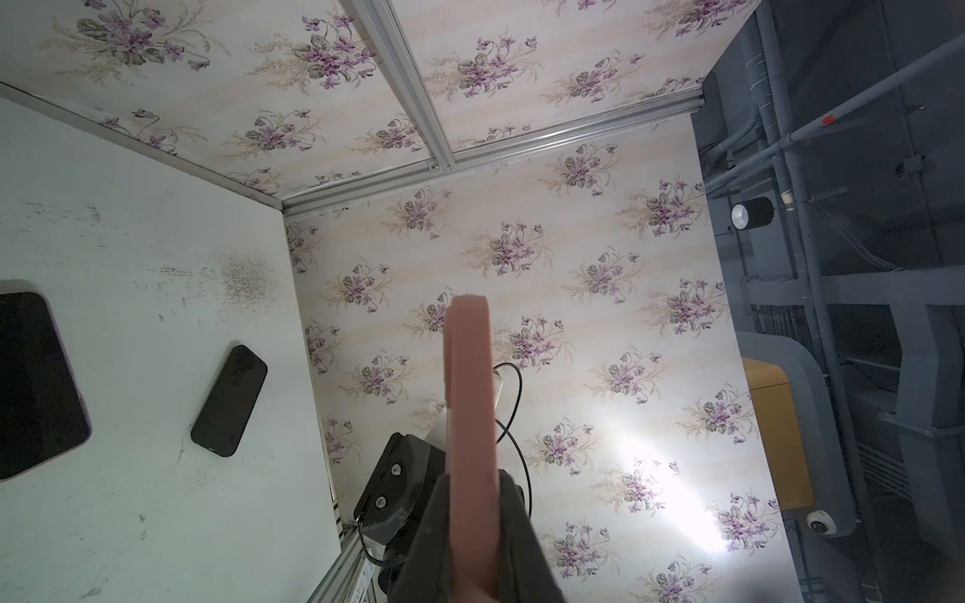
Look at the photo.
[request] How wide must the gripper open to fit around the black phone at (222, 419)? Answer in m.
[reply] 0.068 m
